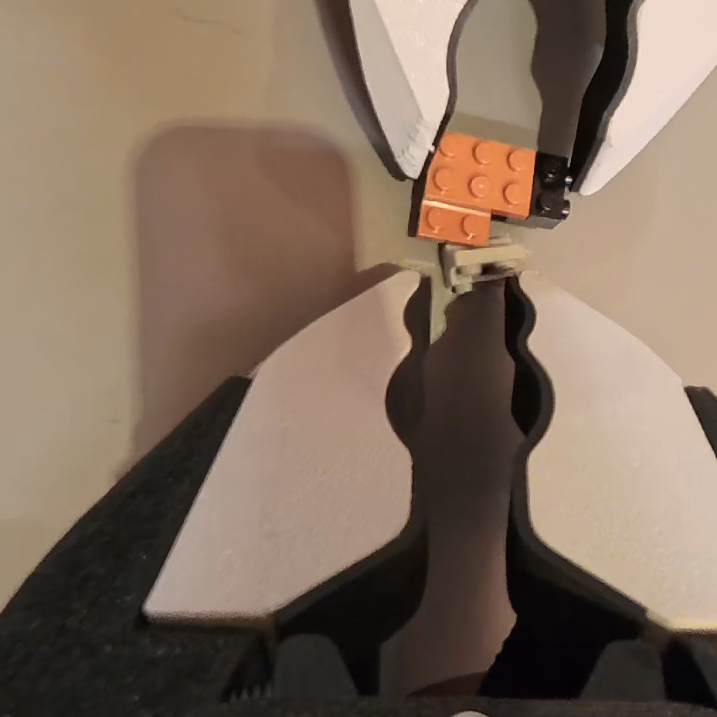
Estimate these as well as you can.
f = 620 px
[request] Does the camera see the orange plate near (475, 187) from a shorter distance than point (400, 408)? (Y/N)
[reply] N
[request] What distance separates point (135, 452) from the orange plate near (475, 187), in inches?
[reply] approx 3.7 in
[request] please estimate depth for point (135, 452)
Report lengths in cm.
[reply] Roughly 14.8 cm from the viewpoint.
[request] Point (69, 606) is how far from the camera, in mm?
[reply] 72 mm from the camera.
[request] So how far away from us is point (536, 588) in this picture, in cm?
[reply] Roughly 7.2 cm.
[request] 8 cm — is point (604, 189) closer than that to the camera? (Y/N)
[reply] N
